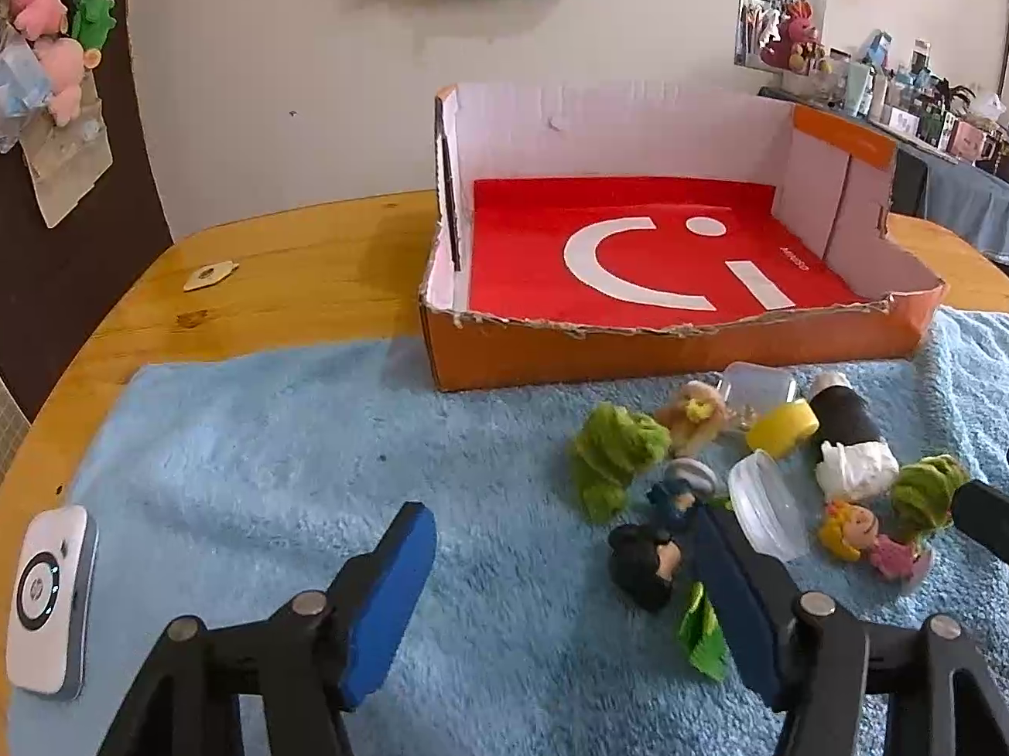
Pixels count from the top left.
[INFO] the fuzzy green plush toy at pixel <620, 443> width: 0.9 inches
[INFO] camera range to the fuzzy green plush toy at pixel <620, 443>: 6.0 inches
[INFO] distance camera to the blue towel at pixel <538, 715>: 4.4 inches
